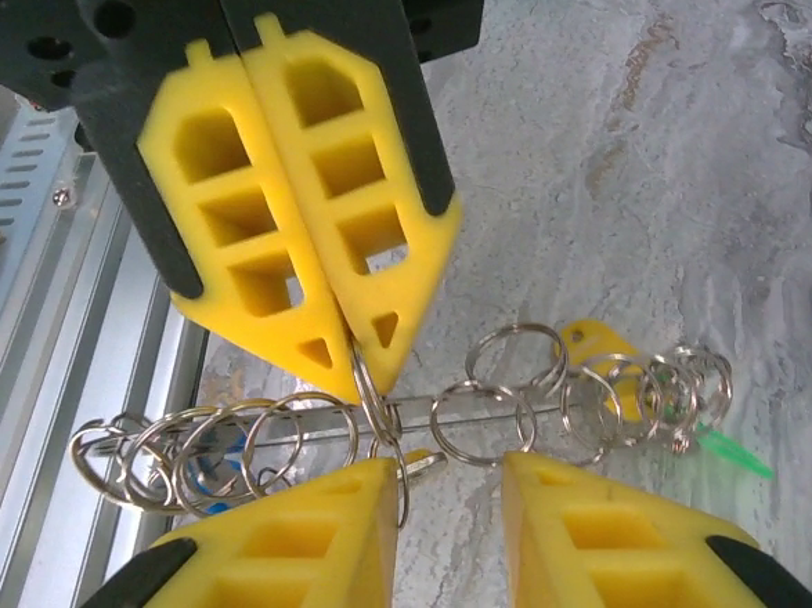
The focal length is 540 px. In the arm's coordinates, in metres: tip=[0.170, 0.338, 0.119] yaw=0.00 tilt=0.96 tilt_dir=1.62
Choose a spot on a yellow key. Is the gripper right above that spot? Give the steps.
Yellow key: pixel (599, 346)
Spot straight below the gripper: (472, 528)
Offset right in the image ~ 0.050 m
Offset up in the image ~ 0.061 m
Image right, in the arm's axes = (cos(yaw), sin(yaw)) = (cos(0.00), sin(0.00)) = (1.000, 0.000)
Image up, in the arm's axes = (-sin(yaw), cos(yaw)) = (0.000, 1.000)
Move = offset right * image right + offset up * image up = 0.050 * (1.000, 0.000) + 0.061 * (0.000, 1.000) = (0.050, 0.061) m
Target = tip + move = (0.170, 0.338) + (0.050, 0.061) = (0.220, 0.399) m
Distance to move = sqrt(0.050**2 + 0.061**2) = 0.079 m
Lined up (within 0.02 m)? 0.079 >= 0.02, so no
